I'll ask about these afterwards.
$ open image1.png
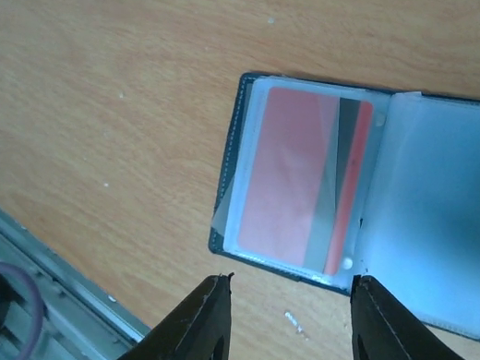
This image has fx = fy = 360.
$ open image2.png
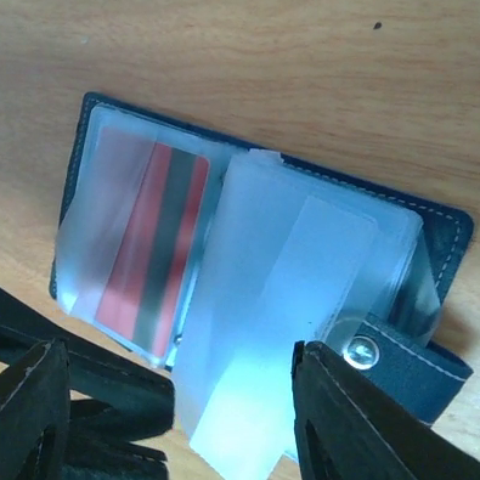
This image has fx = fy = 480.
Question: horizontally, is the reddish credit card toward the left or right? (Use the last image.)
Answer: left

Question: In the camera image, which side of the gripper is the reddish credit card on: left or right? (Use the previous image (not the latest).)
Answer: right

